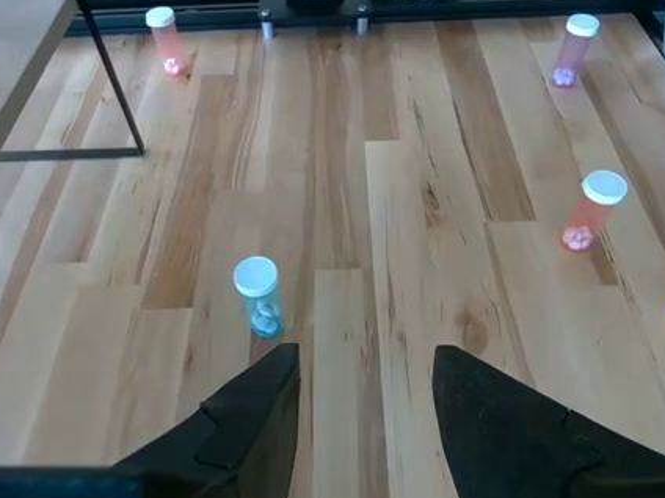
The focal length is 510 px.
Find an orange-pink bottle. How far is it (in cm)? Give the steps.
Pixel: (603, 185)
Opposite edges: (563, 247), (614, 173)
Apparent size = √((614 - 563)² + (247 - 173)²) = 90 px
True size ≈ 6.6 cm
Distance from the camera = focal length · true size / apparent size = 510 · 6.6 / 90 = 37.4 cm
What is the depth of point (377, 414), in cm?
31.9
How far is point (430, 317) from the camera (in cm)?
35.7
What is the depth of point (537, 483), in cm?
6.6
